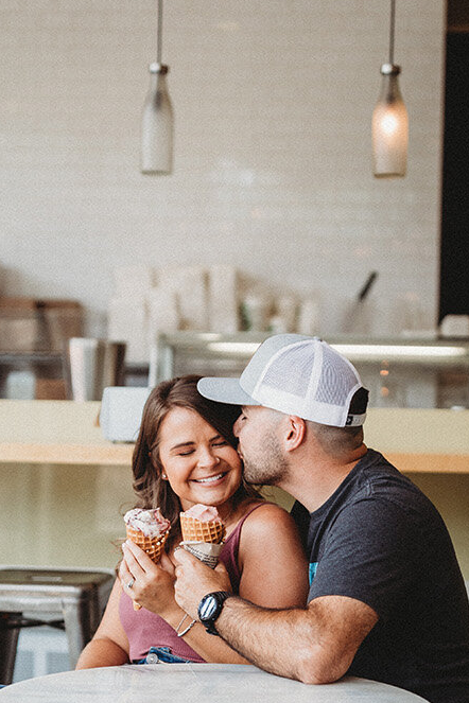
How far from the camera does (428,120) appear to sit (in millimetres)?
6657

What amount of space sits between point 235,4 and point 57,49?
964mm

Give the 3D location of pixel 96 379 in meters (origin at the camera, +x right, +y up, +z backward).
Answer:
(-0.47, -0.10, -4.33)

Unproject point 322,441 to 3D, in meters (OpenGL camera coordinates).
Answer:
(0.14, -0.15, -2.05)

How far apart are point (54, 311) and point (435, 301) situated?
198 cm

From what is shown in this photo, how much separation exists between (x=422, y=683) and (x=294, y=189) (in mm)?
5003

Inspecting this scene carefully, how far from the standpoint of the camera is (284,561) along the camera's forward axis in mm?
2035

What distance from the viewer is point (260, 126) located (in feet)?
22.3

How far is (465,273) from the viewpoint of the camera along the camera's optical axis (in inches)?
279

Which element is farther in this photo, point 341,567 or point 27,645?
point 27,645

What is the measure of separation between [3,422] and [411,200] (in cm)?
317

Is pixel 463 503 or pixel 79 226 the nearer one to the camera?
pixel 463 503

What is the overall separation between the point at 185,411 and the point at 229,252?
179 inches

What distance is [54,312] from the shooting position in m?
6.61

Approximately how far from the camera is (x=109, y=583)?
375 cm

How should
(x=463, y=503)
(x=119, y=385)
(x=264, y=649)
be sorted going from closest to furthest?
(x=264, y=649)
(x=463, y=503)
(x=119, y=385)

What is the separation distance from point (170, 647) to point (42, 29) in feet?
17.4

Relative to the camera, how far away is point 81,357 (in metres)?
4.32

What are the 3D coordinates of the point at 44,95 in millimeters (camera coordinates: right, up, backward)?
(-1009, 1340, -6937)

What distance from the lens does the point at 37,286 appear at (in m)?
6.87

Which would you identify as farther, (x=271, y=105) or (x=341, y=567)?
(x=271, y=105)

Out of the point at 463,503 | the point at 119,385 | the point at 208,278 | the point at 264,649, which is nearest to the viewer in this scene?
the point at 264,649

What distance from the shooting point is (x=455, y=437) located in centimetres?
388
